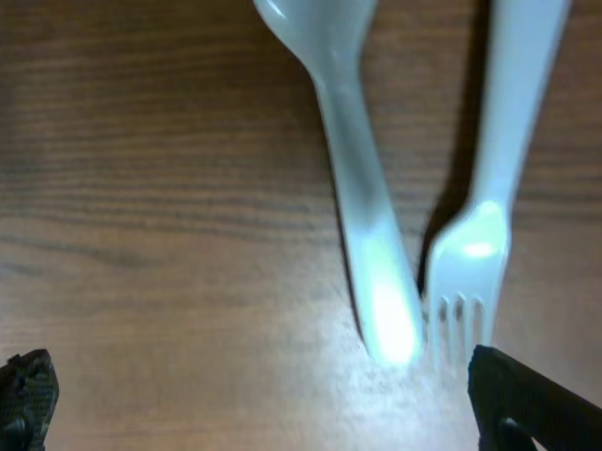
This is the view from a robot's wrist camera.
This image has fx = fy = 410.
the white spoon located at (321, 26) from gripper fingertips	95 mm
